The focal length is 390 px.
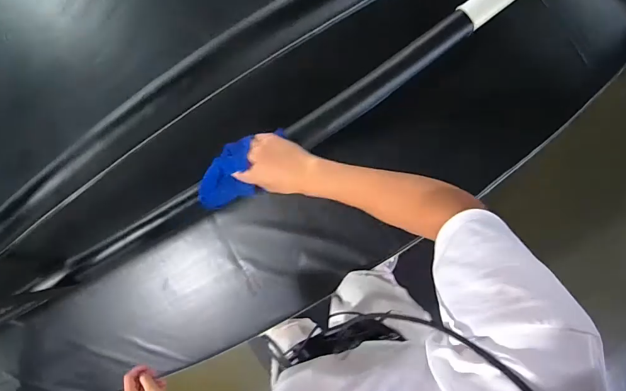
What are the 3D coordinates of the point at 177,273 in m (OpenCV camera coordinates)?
(-0.403, 0.242, 1.111)

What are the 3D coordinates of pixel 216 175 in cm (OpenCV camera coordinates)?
(-15.7, -3.2, 61.5)

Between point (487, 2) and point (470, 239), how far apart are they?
1.670ft

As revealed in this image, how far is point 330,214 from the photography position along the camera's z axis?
1063mm

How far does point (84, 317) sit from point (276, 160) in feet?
3.13

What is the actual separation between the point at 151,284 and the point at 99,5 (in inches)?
38.93

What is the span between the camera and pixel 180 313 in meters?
1.09

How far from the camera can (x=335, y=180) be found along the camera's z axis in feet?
1.83

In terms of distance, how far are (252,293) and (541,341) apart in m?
0.94

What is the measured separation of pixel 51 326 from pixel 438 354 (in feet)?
4.22

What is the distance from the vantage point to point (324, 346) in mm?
597

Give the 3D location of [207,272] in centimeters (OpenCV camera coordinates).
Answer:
(-30.7, 23.1, 111.0)

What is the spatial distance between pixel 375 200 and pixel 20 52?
141.2 cm

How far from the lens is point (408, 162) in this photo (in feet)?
6.14

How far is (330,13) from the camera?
0.36 metres

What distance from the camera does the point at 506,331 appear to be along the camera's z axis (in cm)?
25.8

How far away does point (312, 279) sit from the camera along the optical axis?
109.1cm

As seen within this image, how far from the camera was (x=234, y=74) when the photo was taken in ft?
1.20
